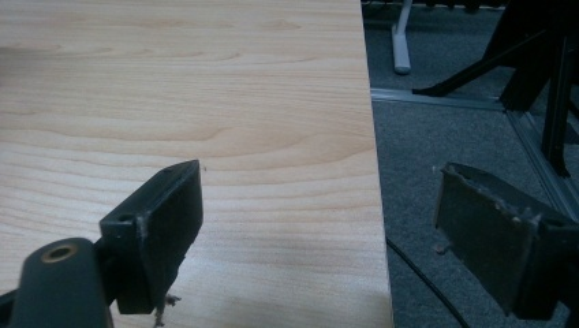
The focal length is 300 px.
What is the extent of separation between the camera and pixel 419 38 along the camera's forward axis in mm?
1574

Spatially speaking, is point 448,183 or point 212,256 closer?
point 448,183

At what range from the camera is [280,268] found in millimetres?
129

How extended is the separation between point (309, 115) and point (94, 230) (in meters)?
0.137

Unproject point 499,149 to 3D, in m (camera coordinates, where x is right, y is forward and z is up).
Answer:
(0.713, 1.001, 0.048)

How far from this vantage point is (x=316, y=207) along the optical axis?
149 mm

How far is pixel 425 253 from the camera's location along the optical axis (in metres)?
0.754

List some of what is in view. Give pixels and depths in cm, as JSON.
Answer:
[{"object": "desk", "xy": [205, 103], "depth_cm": 20.9}]

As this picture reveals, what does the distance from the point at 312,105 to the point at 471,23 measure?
6.491ft

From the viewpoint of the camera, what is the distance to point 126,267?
0.065 metres

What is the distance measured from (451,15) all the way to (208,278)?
2165 millimetres

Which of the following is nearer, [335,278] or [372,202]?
[335,278]

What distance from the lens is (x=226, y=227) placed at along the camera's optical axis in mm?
142

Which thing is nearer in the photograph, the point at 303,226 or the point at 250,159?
the point at 303,226

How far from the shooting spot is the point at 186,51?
0.261 metres

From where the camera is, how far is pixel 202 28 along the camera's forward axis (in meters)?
0.294

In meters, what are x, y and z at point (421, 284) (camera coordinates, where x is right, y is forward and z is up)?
(0.316, 0.706, -0.290)

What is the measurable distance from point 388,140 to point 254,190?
0.966 metres
